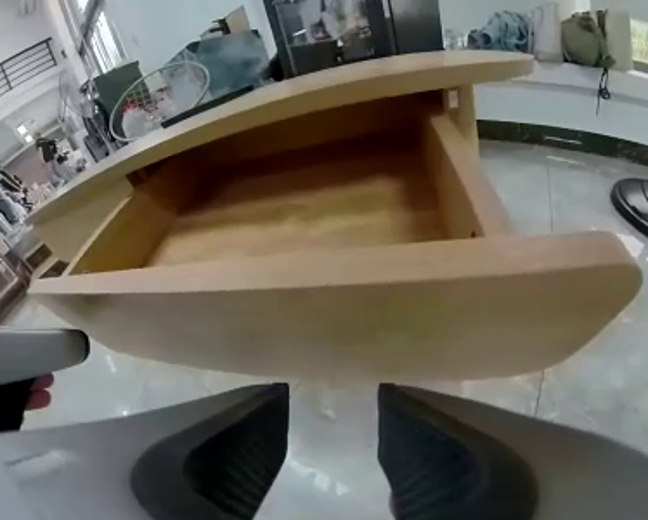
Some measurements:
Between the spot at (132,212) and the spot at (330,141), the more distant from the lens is the spot at (330,141).
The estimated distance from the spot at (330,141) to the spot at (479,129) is 120cm.
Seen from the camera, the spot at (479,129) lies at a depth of 112cm.
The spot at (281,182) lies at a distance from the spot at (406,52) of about 57cm.
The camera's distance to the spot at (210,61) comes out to 119cm.
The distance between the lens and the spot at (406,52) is 55cm.
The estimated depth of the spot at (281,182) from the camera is 31cm.
